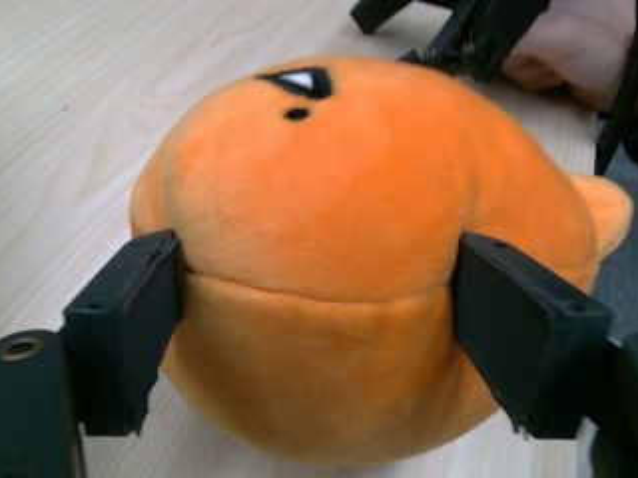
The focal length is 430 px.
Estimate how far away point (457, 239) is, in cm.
8.9
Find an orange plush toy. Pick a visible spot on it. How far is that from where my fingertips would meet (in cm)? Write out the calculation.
Where the fingertips would meet: pixel (312, 267), depth ≈ 11.4 cm
Orange plush toy: pixel (361, 247), depth ≈ 9.4 cm
Forward = object depth - fingertip depth = 9.4 - 11.4 = -2.0 cm
Right of the fingertips ≈ 0.9 cm
Down from the fingertips ≈ -0.6 cm
Distance = sqrt(forward^2 + right^2 + down^2) = sqrt((-2.0)^2 + 0.9^2 + (-0.6)^2) = 2.3 cm
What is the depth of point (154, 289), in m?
0.078
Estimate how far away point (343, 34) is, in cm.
33.1
